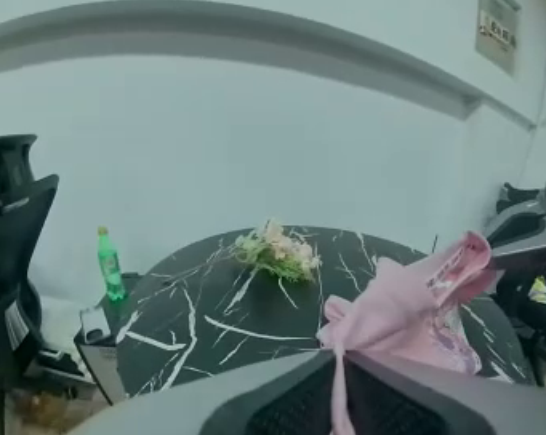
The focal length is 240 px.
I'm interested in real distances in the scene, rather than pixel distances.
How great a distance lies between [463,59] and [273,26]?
36.60 inches

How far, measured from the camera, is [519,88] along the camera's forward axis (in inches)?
36.59

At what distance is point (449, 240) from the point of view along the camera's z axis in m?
1.293

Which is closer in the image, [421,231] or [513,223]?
[513,223]

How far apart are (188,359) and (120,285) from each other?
0.612 meters

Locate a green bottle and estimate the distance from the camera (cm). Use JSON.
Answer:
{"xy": [109, 267], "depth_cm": 73.0}

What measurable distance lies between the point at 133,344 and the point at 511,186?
1957mm

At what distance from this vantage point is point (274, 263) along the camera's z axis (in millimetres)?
502

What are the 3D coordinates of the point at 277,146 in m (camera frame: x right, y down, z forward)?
(0.015, -0.304, 1.026)

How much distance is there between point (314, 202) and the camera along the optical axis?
1.125m

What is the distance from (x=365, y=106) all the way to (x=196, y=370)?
1.158 meters

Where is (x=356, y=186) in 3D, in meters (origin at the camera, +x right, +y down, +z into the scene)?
(0.403, -0.159, 1.136)

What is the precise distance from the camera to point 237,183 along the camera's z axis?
3.423 ft

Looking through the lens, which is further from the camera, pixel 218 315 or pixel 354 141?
pixel 354 141

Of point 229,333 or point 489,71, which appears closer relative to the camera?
point 229,333

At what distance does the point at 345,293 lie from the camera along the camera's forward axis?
0.468 meters

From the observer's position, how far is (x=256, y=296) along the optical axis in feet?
1.496

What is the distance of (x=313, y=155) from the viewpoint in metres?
1.060
